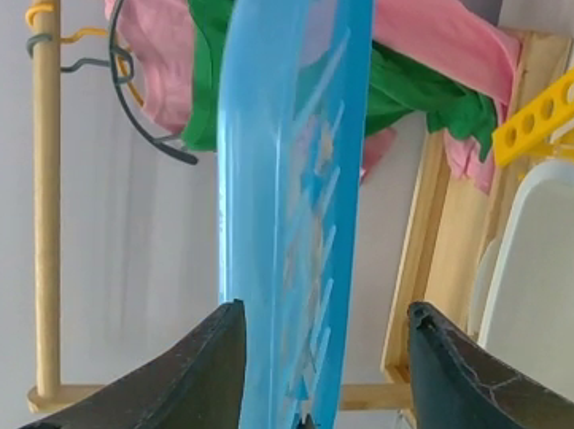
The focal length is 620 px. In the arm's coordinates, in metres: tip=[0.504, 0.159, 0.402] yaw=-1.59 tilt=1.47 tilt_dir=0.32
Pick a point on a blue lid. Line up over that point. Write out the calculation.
Blue lid: pixel (279, 50)
Spot straight below the gripper: right of the picture
Offset right in the picture ≈ 0.018 m (measured parallel to the ground, though from here the point appears left of the landing spot)
Offset up in the picture ≈ 0.058 m
Picture right, in the arm's axes = (cos(yaw), sin(yaw)) = (cos(-1.59), sin(-1.59)) = (-0.019, -1.000)
Picture up, in the arm's axes = (-sin(yaw), cos(yaw)) = (1.000, -0.019)
Move = offset right * picture right + offset up * picture up = 0.018 * (-0.019, -1.000) + 0.058 * (1.000, -0.019) = (0.058, -0.019) m
Target = tip + move = (0.504, 0.159) + (0.058, -0.019) = (0.562, 0.140) m
Length of the move = sqrt(0.058^2 + (-0.019)^2) = 0.061 m
Already lined up (within 0.02 m)? 0.061 >= 0.02, so no
